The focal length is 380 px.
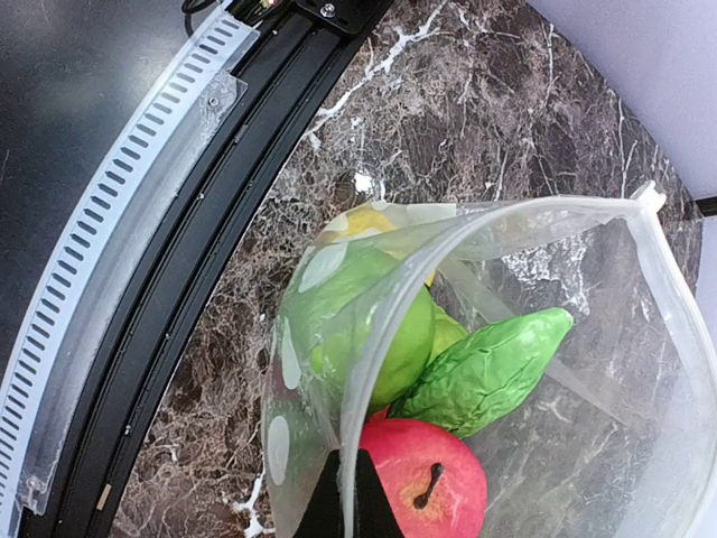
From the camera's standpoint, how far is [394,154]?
1.051 feet

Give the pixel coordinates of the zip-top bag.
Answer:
(295,370)

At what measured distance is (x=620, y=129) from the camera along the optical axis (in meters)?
0.441

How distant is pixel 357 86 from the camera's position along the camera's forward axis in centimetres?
31.3

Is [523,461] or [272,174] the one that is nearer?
[272,174]

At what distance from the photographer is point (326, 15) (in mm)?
299

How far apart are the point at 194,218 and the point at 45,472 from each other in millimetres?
248

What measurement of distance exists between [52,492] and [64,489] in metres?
0.014

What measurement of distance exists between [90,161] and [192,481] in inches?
10.28

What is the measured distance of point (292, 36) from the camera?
296 millimetres

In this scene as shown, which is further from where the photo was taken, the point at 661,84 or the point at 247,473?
the point at 661,84

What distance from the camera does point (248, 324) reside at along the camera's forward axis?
0.277m

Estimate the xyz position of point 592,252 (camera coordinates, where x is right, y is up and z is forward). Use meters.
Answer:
(0.298, 0.021, 0.405)

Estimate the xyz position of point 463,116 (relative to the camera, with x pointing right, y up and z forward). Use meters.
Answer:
(0.113, 0.151, 0.346)

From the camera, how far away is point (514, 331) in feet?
0.476

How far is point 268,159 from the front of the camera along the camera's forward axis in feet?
0.941

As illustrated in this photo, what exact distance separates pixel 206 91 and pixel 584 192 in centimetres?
42.2
